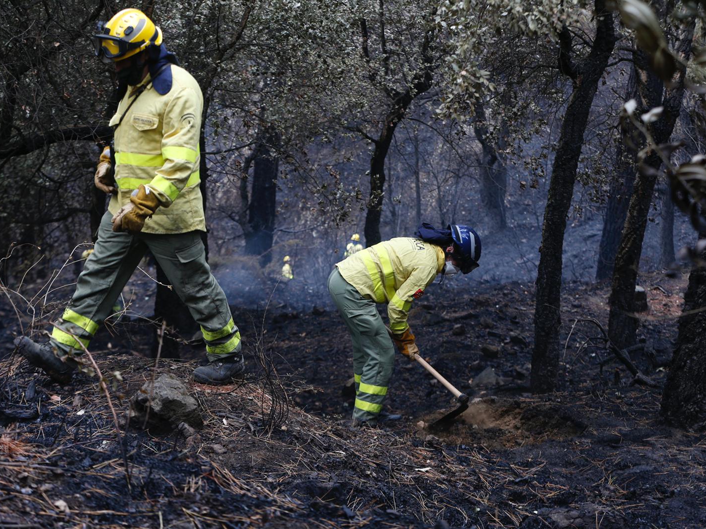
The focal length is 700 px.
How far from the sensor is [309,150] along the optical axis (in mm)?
16302

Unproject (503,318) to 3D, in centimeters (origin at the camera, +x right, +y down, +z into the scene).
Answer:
(200, 72, 936)

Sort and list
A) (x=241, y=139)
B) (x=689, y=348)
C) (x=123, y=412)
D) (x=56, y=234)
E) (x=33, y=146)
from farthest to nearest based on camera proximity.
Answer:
(x=56, y=234), (x=241, y=139), (x=33, y=146), (x=689, y=348), (x=123, y=412)

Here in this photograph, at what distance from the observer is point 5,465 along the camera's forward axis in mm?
2630

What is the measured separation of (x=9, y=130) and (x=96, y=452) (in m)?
4.27

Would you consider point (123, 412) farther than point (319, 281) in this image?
No

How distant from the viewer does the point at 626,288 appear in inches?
285

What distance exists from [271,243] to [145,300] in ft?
10.4

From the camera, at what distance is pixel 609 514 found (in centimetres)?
360

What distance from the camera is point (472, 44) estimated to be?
5.24 metres

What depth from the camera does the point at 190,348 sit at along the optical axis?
9196 mm

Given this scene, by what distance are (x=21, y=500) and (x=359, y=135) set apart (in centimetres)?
805

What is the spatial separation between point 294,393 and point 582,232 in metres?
12.5

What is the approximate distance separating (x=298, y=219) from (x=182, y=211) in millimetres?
13586

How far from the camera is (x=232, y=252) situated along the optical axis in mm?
15012

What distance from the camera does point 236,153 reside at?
37.4 ft

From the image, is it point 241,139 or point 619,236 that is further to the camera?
point 619,236

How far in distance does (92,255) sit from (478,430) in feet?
10.5

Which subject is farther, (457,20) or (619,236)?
(619,236)

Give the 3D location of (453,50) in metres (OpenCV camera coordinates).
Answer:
(0.98, -2.08, 6.85)

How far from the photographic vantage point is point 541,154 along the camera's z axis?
7.81 m

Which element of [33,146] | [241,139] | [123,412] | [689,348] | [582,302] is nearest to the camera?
[123,412]

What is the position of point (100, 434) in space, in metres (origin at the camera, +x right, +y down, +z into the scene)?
(-1.25, 0.84, 3.46)
